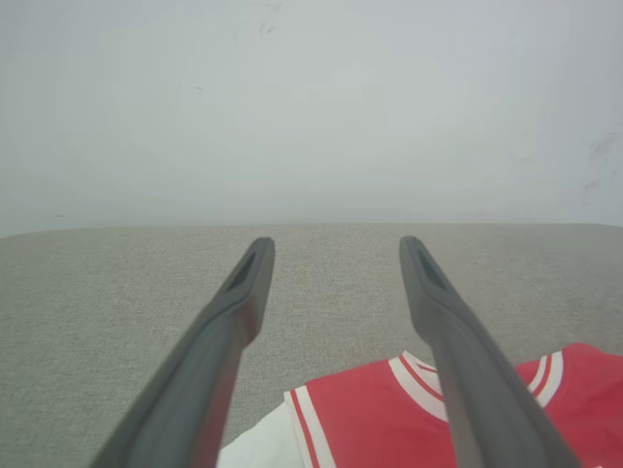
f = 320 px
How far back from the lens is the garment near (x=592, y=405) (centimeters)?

Roughly 19 cm from the viewpoint.

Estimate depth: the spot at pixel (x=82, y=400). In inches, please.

About 9 in from the camera.

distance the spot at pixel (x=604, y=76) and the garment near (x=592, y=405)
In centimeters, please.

They're about 69 cm apart.

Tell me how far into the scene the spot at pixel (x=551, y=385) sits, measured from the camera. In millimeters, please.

Looks like 207 mm.

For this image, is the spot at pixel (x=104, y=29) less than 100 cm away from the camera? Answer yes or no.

yes

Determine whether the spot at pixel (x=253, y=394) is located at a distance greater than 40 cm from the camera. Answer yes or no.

no

